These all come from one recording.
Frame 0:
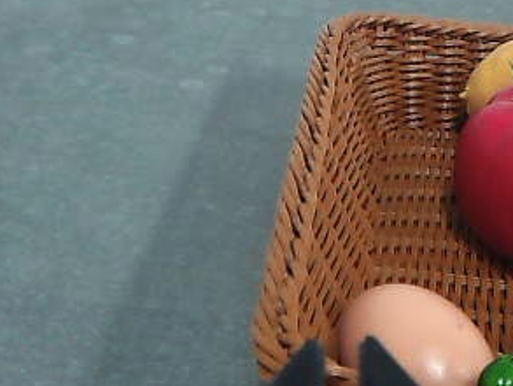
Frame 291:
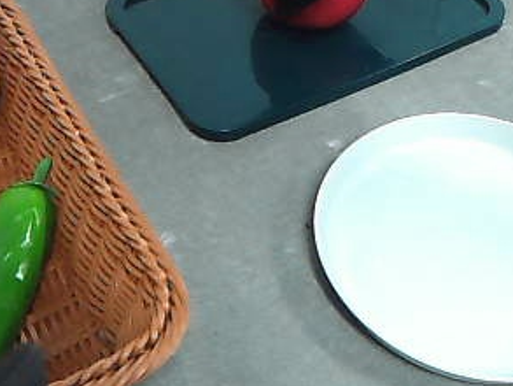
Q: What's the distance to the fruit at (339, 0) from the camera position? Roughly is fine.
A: The fruit at (339, 0) is at a depth of 54 centimeters.
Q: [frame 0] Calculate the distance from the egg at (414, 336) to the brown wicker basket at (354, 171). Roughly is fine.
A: In the real scene, the egg at (414, 336) and the brown wicker basket at (354, 171) are separated by 12 centimeters, point to point.
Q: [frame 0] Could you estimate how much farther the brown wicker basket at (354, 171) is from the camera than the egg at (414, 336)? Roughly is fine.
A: Behind the egg at (414, 336), at a greater camera distance, sits the brown wicker basket at (354, 171), by 10 centimeters.
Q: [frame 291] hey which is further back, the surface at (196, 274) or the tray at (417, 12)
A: Measured from the camera, the farther of the surface at (196, 274) and the tray at (417, 12) is the tray at (417, 12).
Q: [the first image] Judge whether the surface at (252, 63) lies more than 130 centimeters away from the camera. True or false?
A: False
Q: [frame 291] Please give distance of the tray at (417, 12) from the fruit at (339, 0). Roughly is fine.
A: Measured point to point, the tray at (417, 12) and the fruit at (339, 0) are 8 centimeters apart.
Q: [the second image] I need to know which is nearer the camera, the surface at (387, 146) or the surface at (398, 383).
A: In the depth comparison of the surface at (387, 146) and the surface at (398, 383), the closer one is the surface at (398, 383).
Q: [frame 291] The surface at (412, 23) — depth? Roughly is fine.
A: The surface at (412, 23) appears at a camera distance of 58 centimeters.
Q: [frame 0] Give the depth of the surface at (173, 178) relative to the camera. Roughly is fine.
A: The distance from the camera to the surface at (173, 178) is 40 centimeters.
